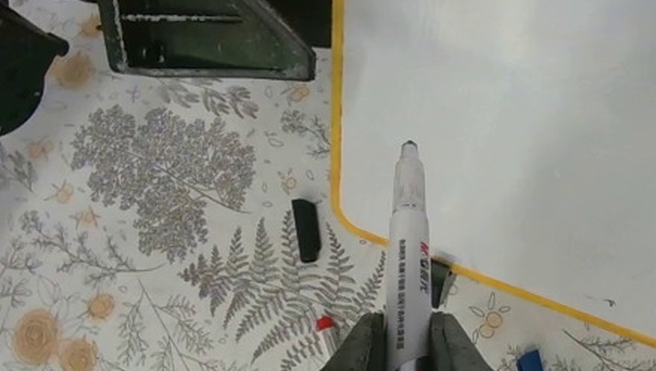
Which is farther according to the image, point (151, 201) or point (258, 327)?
point (151, 201)

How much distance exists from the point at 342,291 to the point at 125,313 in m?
0.158

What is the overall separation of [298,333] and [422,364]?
296mm

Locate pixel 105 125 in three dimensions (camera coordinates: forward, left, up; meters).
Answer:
(0.510, 0.163, 0.043)

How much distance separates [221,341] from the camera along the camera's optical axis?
429 millimetres

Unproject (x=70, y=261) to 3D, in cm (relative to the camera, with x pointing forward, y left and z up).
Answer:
(48.7, 18.3, -5.6)

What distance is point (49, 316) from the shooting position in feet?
1.576

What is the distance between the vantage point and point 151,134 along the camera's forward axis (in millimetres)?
494

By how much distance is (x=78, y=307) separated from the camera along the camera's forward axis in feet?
1.555

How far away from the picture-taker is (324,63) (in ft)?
1.509

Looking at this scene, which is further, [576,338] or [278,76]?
[576,338]

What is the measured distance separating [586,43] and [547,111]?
36mm

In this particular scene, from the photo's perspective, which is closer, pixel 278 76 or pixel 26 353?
pixel 278 76

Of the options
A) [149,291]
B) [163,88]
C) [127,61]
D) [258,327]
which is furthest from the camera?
[163,88]

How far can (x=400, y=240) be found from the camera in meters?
0.152

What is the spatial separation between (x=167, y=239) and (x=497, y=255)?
23.5 centimetres

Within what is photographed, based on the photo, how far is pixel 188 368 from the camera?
16.99 inches

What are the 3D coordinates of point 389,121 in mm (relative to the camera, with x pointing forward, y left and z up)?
(341, -33, 33)

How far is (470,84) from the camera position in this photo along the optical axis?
303 millimetres

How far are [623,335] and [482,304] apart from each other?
8.4cm

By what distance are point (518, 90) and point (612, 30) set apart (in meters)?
0.050

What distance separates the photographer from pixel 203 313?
43.9cm

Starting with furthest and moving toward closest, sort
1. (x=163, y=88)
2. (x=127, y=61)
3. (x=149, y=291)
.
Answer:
(x=163, y=88), (x=149, y=291), (x=127, y=61)
